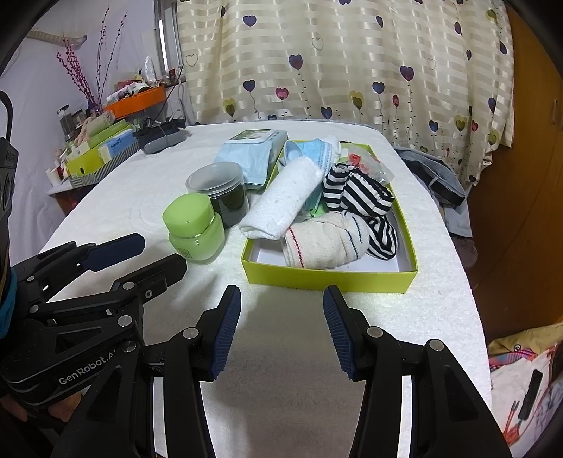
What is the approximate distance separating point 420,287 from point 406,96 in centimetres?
82.3

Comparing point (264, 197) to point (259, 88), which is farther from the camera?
point (259, 88)

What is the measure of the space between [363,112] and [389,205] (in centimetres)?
67.9

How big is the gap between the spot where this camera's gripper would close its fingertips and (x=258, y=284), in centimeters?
7.2

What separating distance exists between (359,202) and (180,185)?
0.304 m

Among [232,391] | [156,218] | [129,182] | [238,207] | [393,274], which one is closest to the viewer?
[232,391]

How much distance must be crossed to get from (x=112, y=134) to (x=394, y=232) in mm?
876

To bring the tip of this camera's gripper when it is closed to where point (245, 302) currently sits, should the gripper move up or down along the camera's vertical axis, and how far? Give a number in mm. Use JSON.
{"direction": "down", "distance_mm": 22}

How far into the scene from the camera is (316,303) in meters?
0.179

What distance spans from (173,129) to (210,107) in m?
0.225

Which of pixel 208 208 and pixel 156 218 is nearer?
pixel 208 208

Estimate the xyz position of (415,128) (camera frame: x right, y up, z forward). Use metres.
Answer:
(0.561, 0.448, 0.687)

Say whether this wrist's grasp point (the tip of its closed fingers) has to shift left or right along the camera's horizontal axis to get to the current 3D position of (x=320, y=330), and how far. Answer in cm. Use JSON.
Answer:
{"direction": "right", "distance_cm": 3.2}

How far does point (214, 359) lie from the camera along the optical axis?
0.068 m

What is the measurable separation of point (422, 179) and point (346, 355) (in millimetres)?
693

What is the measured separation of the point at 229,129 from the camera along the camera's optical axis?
56.8 cm

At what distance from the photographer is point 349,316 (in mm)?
87

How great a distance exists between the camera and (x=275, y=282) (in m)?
0.188

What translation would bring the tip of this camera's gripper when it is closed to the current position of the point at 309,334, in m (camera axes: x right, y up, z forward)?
(0.022, -0.042, 0.030)

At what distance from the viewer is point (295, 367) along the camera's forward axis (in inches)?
5.55

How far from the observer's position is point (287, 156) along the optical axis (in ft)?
0.776

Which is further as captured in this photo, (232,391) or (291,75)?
(291,75)

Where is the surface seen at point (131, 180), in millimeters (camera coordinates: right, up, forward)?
(-344, 130, 404)

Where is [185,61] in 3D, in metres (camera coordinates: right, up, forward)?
(-0.324, 0.601, 0.510)

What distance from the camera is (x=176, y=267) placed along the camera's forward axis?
0.129 metres

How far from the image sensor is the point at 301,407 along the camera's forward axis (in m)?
0.118

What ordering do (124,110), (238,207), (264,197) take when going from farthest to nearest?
(124,110) > (238,207) > (264,197)
